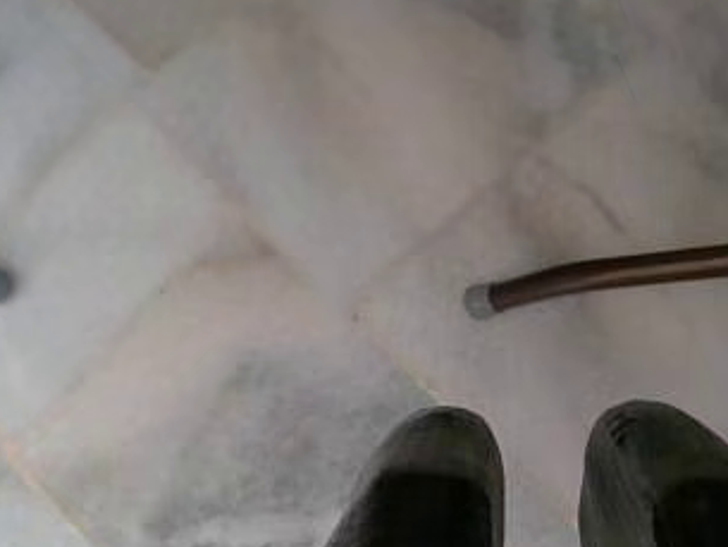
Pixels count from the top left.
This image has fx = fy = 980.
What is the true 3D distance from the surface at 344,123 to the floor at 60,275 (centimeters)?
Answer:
26.7 cm
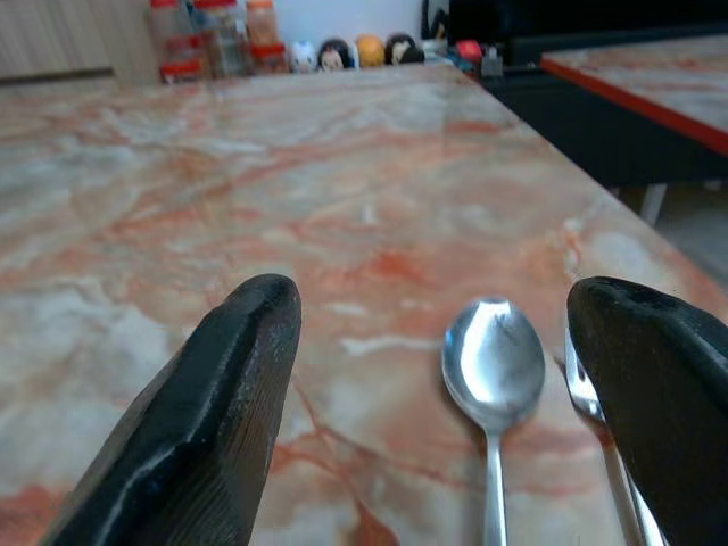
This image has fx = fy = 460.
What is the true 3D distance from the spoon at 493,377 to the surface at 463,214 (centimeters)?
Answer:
16.6 cm
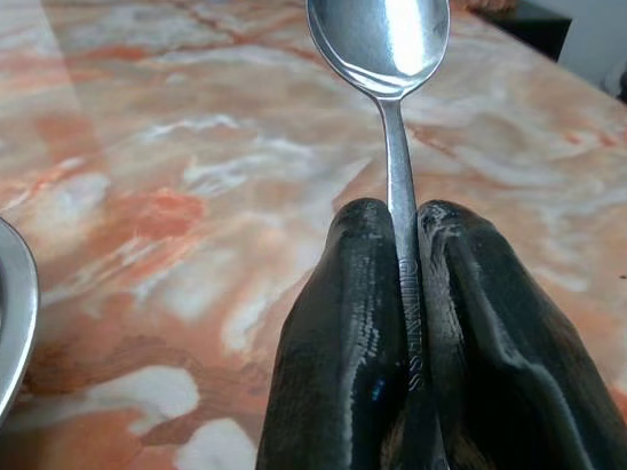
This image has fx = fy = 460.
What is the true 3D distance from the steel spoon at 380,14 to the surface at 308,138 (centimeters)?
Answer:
18.8 cm
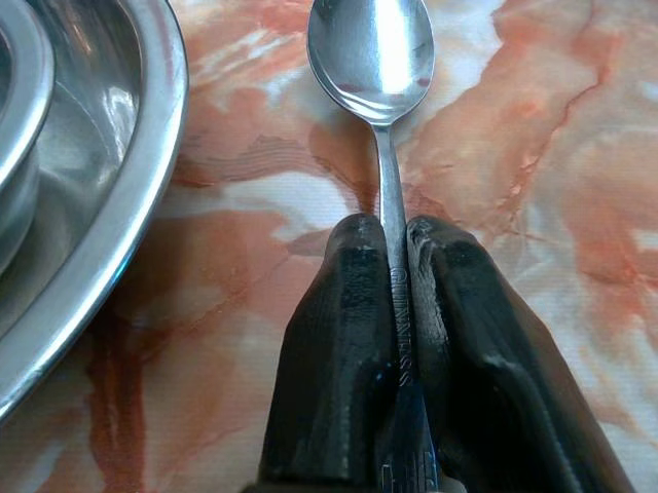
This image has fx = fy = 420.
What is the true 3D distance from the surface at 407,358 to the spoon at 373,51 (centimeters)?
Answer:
9.2 cm
